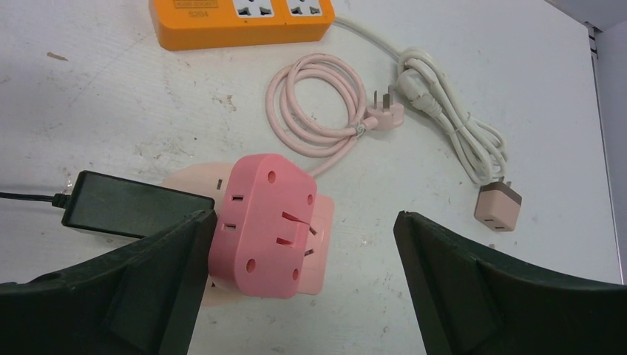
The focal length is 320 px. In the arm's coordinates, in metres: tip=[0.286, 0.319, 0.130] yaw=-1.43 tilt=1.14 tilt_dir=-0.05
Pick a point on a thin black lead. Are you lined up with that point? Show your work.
Thin black lead: pixel (29, 196)
Going straight down, the gripper lands at: (297, 218)
Offset right in the picture ≈ -0.144 m
Offset up in the picture ≈ 0.017 m
Picture right, in the arm's axes = (cos(yaw), sin(yaw)) = (cos(-1.43), sin(-1.43)) = (0.140, -0.990)
Picture up, in the arm's axes = (-sin(yaw), cos(yaw)) = (0.990, 0.140)
Move = offset right · picture right + offset up · picture up = -0.144 · (0.140, -0.990) + 0.017 · (0.990, 0.140) = (-0.003, 0.145) m
Goal = tip + move = (0.286, 0.319) + (-0.003, 0.145) = (0.283, 0.464) m
Length of the move = √((-0.003)² + 0.145²) = 0.145 m
Lined up (within 0.02 m)? 0.145 ≥ 0.02, so no
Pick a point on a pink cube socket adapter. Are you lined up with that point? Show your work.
Pink cube socket adapter: pixel (266, 222)
Going straight down, the gripper lands at: (297, 218)
Offset right in the picture ≈ -0.018 m
Offset up in the picture ≈ -0.004 m
Picture right, in the arm's axes = (cos(yaw), sin(yaw)) = (cos(-1.43), sin(-1.43)) = (0.140, -0.990)
Picture up, in the arm's axes = (-sin(yaw), cos(yaw)) = (0.990, 0.140)
Move = offset right · picture right + offset up · picture up = -0.018 · (0.140, -0.990) + (-0.004) · (0.990, 0.140) = (-0.006, 0.017) m
Goal = tip + move = (0.286, 0.319) + (-0.006, 0.017) = (0.280, 0.336) m
Length of the move = √((-0.006)² + 0.017²) = 0.018 m
Lined up (within 0.02 m)? 0.018 < 0.02, so yes
